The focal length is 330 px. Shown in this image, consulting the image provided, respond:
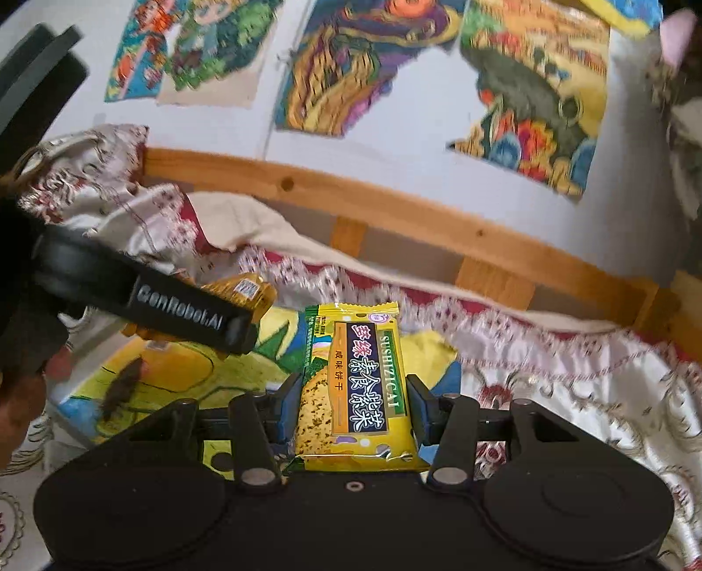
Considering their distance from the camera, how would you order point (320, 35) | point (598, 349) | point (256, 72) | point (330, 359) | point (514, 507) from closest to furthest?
point (514, 507)
point (330, 359)
point (598, 349)
point (320, 35)
point (256, 72)

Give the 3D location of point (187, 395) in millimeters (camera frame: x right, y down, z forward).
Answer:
(-154, 84, 267)

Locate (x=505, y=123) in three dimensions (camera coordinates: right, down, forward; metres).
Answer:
(0.230, -0.276, 0.409)

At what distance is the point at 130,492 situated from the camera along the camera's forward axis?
42 mm

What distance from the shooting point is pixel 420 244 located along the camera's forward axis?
446mm

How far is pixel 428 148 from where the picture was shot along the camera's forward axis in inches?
17.87

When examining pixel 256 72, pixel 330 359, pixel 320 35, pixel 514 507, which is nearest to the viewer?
pixel 514 507

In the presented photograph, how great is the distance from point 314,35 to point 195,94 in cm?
26.0

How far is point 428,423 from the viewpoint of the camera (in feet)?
0.32

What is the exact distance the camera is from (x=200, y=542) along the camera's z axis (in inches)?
1.44

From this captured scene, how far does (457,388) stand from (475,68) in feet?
1.52

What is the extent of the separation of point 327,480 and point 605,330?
1.471 ft

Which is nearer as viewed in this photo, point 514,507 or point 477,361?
point 514,507

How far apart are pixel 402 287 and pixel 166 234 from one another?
30.7 cm

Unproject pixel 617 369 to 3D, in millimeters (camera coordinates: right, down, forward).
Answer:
(311, 77, 290)

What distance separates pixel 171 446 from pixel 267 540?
3.5 centimetres

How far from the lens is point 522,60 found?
0.36 meters

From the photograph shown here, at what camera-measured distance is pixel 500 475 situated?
5.3cm

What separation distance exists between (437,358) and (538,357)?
136mm

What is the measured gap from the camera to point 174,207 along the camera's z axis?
38.1 cm

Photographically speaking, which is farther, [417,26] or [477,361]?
[417,26]

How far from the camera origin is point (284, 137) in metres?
0.49

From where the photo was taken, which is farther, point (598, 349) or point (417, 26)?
point (417, 26)
